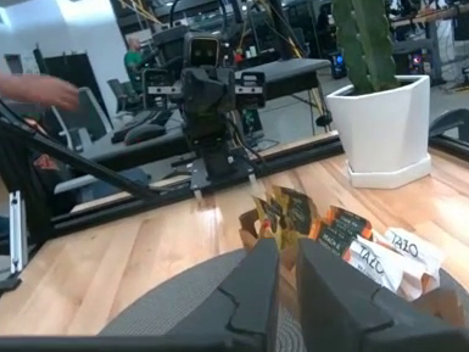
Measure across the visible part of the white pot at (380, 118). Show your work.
True size ≈ 13.6 cm
Opposite edges: (378, 93), (397, 186)
Size in the image = √((397 - 378)² + (186 - 93)²) = 95 px
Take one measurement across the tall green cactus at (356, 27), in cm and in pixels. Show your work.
True size ≈ 6.9 cm
Opposite edges: (336, 31), (388, 22)
Size in the image = √((388 - 336)² + (31 - 22)²) = 53 px
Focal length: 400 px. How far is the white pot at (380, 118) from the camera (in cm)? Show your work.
Distance = focal length × true size / size in the image = 400 × 13.6 / 95 = 57.3 cm
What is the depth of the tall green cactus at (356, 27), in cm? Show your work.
Distance = focal length × true size / size in the image = 400 × 6.9 / 53 = 52.1 cm
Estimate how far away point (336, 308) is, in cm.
7.6
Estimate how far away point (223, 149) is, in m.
0.75
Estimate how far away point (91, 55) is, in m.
4.95
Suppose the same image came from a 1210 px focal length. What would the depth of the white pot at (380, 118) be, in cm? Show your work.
Distance = focal length × true size / size in the image = 1210 × 13.6 / 95 = 173.2 cm
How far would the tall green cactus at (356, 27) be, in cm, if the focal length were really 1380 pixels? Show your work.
Distance = focal length × true size / size in the image = 1380 × 6.9 / 53 = 179.7 cm
